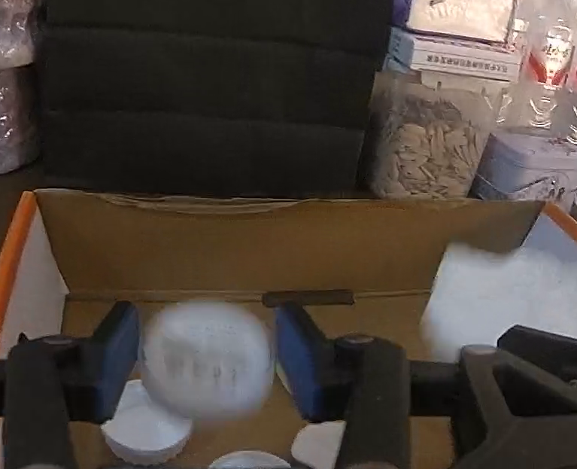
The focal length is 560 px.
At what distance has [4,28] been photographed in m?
0.359

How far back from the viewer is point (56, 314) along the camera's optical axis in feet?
0.921

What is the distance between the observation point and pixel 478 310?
0.202 m

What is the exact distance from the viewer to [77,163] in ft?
1.405

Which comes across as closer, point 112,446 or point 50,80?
point 112,446

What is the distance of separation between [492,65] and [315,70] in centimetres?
14.0

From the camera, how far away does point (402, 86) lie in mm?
442

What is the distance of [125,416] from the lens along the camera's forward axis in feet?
0.757

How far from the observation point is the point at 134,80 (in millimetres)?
403

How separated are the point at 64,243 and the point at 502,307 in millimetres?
223

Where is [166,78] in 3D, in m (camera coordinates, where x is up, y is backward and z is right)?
(0.118, -0.406, -0.091)

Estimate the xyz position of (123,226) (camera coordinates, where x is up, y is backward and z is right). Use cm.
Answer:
(0.3, -29.4, -8.8)

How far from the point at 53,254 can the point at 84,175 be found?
16.0cm

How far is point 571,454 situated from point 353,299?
0.948 feet

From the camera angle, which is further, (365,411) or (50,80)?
(50,80)

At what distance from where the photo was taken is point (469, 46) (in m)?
0.402

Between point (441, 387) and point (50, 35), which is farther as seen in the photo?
point (50, 35)

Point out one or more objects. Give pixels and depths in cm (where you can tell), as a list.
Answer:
- cardboard box (287, 247): 32.7 cm
- white disc (210, 370)
